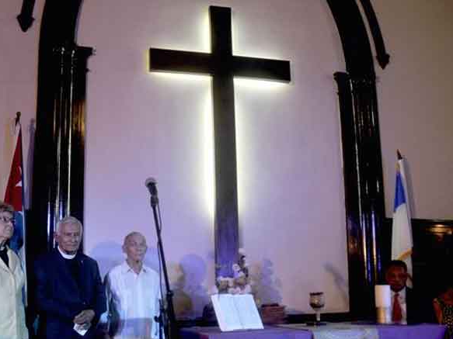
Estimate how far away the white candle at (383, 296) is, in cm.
392.0
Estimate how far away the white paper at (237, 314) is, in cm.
360.5
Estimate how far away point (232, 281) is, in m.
4.062
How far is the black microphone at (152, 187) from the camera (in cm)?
364.5
